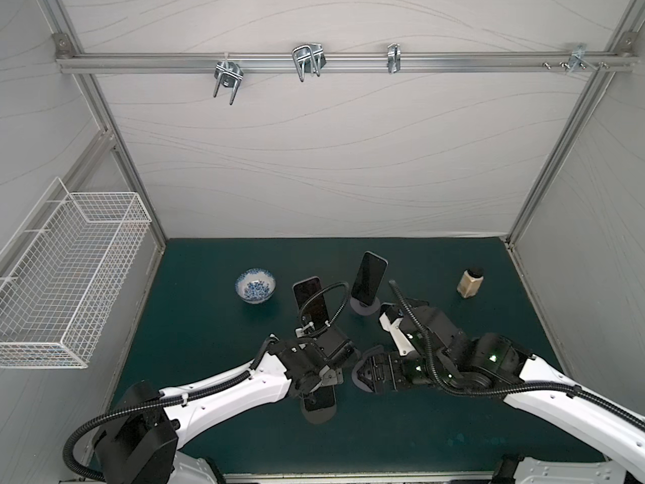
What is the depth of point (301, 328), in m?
0.74
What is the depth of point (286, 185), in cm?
110.9
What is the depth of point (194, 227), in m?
1.23
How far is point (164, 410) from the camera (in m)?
0.44
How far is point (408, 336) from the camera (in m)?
0.56
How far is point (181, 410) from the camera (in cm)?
45.0
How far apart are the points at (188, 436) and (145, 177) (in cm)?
87.6
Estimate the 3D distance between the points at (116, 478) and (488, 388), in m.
0.47
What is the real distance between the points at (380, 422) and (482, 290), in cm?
49.4
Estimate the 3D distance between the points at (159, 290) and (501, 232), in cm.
114.3
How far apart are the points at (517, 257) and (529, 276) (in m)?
0.09
